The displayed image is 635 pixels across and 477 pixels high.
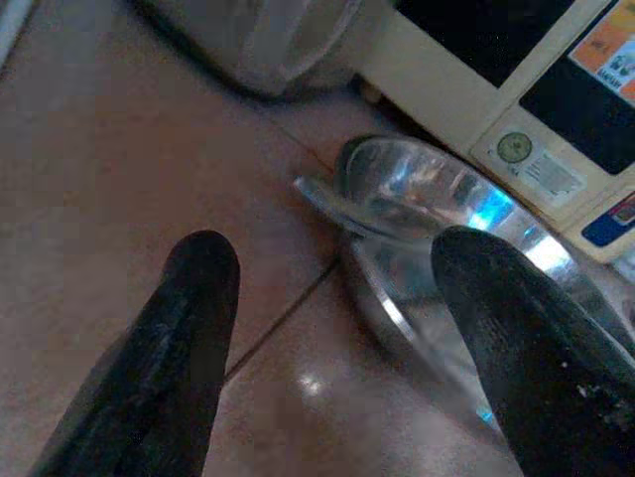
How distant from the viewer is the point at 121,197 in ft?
0.435

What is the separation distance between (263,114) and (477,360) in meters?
0.171

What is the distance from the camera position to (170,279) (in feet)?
0.249

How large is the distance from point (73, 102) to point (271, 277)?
99 mm

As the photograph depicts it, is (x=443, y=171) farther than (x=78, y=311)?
Yes

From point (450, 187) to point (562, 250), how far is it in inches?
2.57

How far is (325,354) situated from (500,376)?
0.227 feet

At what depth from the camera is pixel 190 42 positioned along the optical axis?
20.1 cm

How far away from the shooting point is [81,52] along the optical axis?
169mm

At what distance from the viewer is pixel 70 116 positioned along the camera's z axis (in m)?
0.143

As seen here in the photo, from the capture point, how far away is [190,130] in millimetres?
173

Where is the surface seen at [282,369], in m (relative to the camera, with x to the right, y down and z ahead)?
(-0.011, 0.040, 0.122)

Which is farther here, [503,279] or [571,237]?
[571,237]

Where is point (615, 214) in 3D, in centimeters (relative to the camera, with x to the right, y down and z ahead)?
(18.3, -1.5, 24.4)

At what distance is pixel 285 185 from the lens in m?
0.184

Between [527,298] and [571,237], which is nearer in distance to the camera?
[527,298]

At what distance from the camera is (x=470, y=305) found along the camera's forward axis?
0.270 ft
